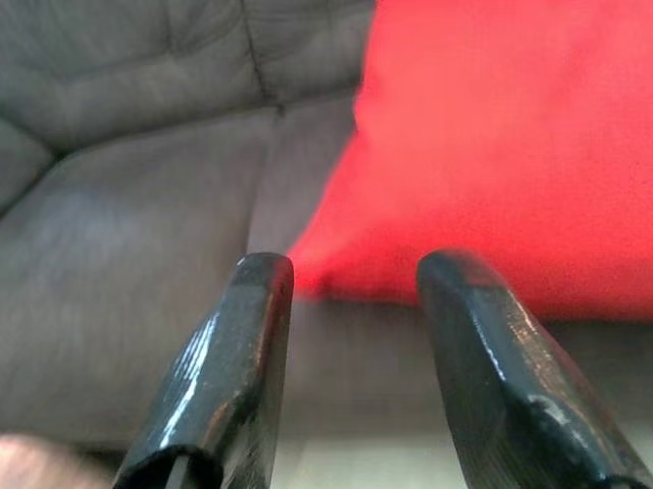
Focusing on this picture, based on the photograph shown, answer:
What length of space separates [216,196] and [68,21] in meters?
0.481

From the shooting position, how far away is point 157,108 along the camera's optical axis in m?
0.794

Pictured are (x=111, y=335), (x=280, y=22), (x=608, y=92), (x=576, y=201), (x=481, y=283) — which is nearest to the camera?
(x=481, y=283)

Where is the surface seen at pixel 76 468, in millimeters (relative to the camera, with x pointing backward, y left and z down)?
(-585, 359, 323)

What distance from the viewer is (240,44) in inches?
29.58

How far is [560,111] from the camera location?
1.177 feet

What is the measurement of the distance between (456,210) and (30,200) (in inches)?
29.58

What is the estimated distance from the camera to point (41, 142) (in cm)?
83.5

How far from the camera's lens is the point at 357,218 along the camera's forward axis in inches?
14.09

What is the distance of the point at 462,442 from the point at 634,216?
30.0cm

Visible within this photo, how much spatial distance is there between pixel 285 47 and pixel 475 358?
771 millimetres

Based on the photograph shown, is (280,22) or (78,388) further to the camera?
(280,22)

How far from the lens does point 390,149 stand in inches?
14.88

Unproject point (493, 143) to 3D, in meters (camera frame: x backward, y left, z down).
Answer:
(-0.350, -0.137, -0.082)

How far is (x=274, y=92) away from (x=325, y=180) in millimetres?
339

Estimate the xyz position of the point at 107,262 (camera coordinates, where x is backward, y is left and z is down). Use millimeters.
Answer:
(-517, 278, 27)

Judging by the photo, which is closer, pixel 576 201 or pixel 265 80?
pixel 576 201

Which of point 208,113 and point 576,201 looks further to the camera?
point 208,113

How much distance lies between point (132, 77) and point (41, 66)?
0.171 meters

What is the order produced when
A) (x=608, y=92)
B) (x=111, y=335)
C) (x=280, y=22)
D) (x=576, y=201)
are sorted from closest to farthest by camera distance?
(x=576, y=201), (x=608, y=92), (x=111, y=335), (x=280, y=22)

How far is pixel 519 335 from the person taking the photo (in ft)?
0.206

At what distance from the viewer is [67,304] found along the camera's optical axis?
0.492 meters

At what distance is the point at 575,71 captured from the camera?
389mm
